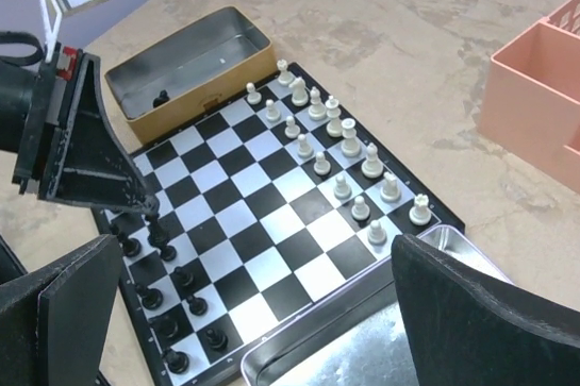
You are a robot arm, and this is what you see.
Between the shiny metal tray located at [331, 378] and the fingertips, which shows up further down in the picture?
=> the shiny metal tray located at [331, 378]
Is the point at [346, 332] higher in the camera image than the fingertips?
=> no
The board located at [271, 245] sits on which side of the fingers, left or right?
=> right
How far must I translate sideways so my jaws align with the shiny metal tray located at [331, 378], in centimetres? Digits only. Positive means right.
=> 5.6
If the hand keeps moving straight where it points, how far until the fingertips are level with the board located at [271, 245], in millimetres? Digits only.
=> 142
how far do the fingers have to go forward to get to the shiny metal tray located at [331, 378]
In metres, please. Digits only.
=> 0.029
